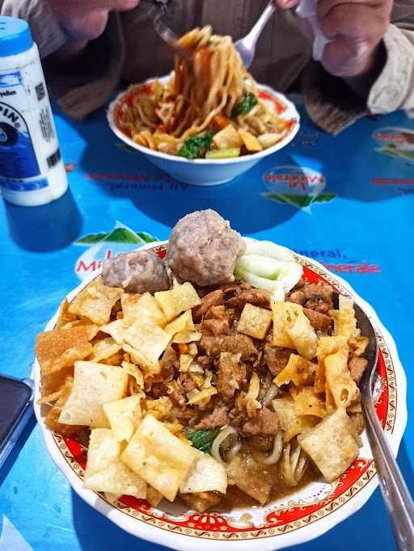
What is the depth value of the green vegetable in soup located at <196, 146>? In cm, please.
61.2 centimetres
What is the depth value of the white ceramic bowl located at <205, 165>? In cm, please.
59.4 centimetres
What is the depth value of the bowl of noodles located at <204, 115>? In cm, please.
65.7 centimetres
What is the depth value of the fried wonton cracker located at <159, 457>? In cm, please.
40.2 centimetres
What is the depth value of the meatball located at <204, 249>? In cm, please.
45.4 centimetres
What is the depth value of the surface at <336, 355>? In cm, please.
43.0 centimetres
